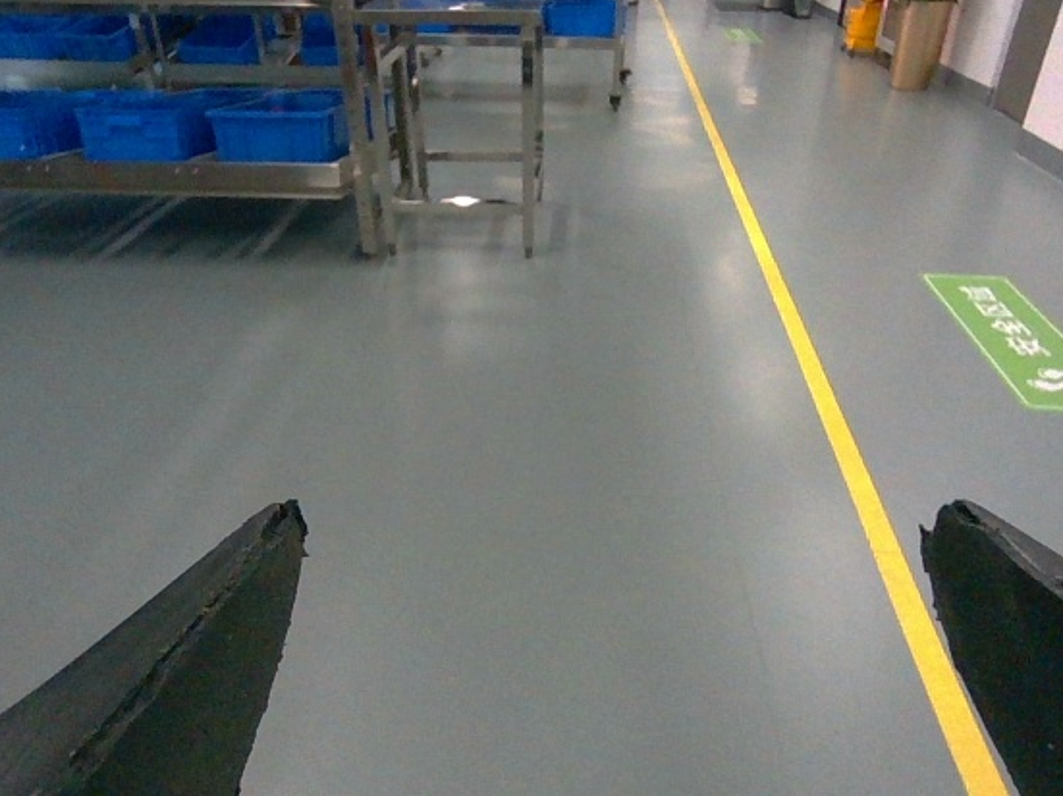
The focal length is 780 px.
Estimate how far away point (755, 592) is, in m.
1.370
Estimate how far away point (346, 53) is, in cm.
225.3
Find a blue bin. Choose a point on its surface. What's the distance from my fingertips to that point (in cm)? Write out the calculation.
Where the fingertips would meet: at (607, 525), depth: about 10.1 cm
Blue bin: at (303, 132), depth: about 230.5 cm
Ahead = object depth - fingertip depth = 230.5 - 10.1 = 220.4 cm
Right of the fingertips: about -70.6 cm
Down from the fingertips: about -67.5 cm
Distance = sqrt(ahead^2 + right^2 + down^2) = sqrt(220.4^2 + (-70.6)^2 + (-67.5)^2) = 241.1 cm
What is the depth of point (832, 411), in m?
1.841
